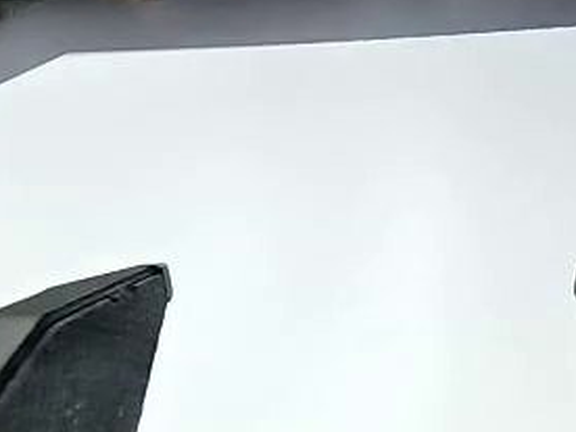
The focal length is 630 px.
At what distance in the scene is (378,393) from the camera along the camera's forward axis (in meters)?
0.181

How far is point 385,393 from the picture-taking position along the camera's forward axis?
0.180 m

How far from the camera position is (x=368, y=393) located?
182 millimetres

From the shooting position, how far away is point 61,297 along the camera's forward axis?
8.1cm

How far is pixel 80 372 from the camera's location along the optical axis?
7.7 cm

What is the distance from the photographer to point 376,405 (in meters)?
0.177

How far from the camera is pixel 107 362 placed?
0.083 meters

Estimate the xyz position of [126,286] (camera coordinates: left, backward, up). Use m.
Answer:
(0.021, -0.090, -0.010)

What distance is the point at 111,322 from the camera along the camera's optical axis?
8.5 centimetres

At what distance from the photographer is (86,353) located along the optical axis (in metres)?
0.079
